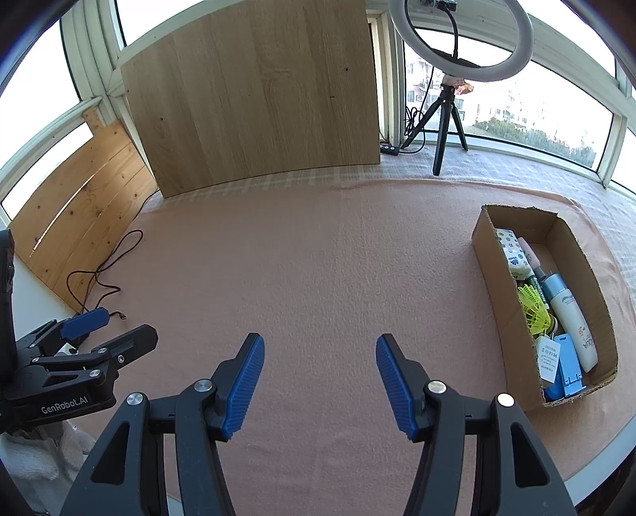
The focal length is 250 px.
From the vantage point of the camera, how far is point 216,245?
0.387 metres

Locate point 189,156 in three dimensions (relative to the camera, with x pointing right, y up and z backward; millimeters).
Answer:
(-303, 280, -466)

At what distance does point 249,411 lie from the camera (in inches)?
8.87

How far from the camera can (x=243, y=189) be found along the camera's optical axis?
483 mm

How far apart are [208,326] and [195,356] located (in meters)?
0.045

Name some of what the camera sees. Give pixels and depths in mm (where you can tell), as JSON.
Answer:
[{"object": "patterned packet", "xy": [512, 249], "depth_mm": 244}, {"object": "tripod", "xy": [444, 122], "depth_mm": 371}, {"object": "blue holder", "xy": [571, 366]}, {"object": "wooden board", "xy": [254, 95], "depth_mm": 372}, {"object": "white bottle", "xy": [574, 317]}, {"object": "long cardboard box", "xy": [498, 273], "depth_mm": 229}]

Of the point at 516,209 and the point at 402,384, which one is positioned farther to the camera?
the point at 516,209

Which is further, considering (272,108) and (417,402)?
(272,108)

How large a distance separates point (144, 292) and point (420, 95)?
70.2 cm

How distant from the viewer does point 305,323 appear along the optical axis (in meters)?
0.280

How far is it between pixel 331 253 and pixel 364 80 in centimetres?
33.8

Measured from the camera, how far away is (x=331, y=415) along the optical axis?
214 millimetres

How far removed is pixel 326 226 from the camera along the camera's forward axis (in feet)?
1.213

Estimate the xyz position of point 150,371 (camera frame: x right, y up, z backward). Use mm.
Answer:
(-234, -133, -263)

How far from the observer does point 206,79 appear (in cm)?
33.7

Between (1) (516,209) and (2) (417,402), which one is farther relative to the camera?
(1) (516,209)

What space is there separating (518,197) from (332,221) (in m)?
0.393

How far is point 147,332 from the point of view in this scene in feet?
0.448
